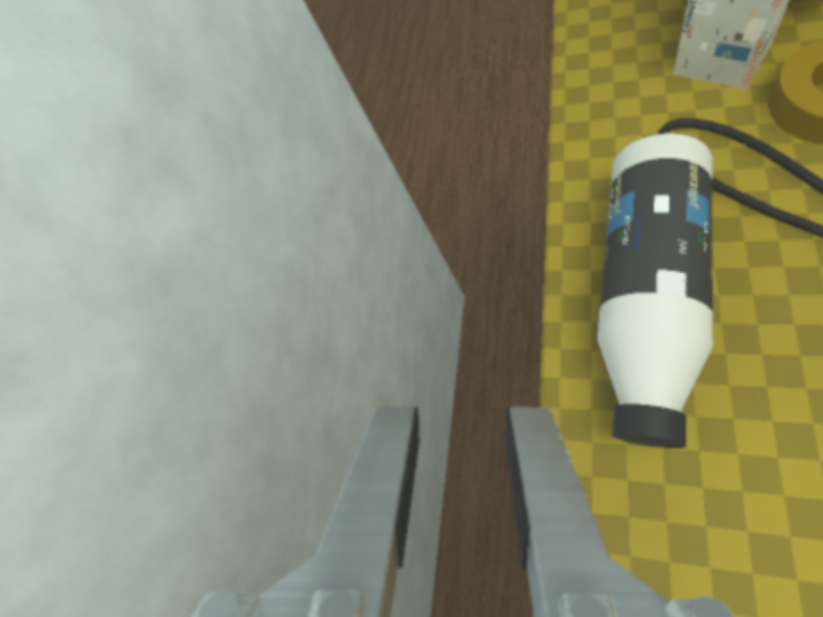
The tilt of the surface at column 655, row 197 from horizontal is 10°.
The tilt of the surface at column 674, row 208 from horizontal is 10°.
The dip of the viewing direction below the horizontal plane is 60°.
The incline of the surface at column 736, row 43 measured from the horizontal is 90°.
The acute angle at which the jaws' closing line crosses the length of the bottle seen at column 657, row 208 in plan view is 79°.
